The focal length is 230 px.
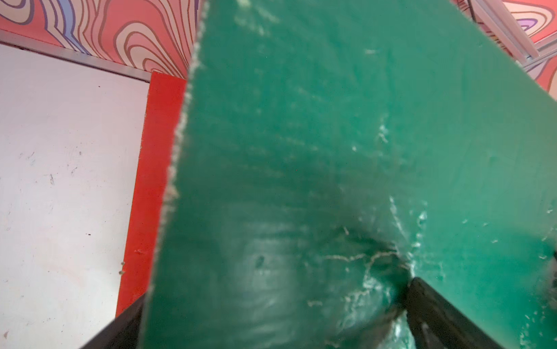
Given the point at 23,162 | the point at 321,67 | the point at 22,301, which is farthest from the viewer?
the point at 23,162

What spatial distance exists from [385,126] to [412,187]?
2.8cm

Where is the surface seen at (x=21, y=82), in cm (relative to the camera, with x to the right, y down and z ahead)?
(-42.8, -14.5, 38.9)

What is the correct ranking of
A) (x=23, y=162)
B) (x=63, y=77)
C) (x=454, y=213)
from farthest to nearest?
(x=63, y=77)
(x=23, y=162)
(x=454, y=213)

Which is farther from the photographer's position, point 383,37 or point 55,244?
point 55,244

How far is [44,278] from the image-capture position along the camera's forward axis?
0.352 metres

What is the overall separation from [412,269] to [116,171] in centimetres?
48.0

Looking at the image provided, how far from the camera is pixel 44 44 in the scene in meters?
0.429

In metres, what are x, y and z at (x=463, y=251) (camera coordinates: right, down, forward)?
(0.091, 0.035, 0.110)

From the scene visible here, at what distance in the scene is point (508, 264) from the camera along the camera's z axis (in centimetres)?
13.6

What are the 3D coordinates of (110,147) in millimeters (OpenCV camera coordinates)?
(-306, -47, 428)

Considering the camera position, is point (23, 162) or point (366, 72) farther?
point (23, 162)

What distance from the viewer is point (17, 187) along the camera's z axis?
359 mm

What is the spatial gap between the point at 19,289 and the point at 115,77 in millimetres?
354

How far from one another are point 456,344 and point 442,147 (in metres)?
0.063

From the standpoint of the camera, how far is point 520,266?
146 mm

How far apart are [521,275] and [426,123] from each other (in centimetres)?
14.8

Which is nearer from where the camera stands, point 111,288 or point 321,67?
point 321,67

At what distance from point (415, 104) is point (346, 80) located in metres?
0.035

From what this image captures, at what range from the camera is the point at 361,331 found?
8.4cm

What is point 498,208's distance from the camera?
0.120 meters

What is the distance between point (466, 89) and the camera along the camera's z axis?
9.1 centimetres

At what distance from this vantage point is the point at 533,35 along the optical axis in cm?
43.9
